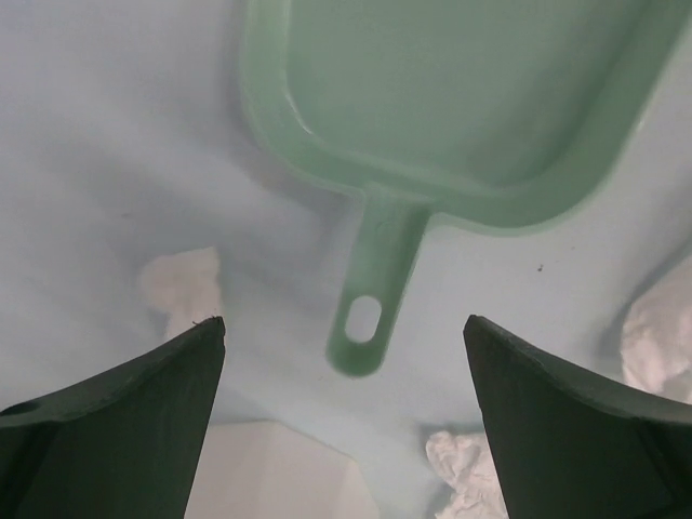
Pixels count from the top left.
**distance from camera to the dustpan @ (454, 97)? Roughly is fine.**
16 cm.

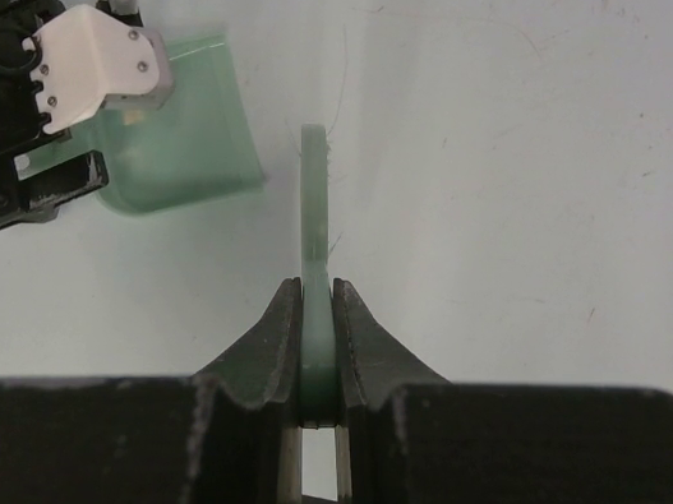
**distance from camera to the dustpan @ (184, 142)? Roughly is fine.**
40 cm.

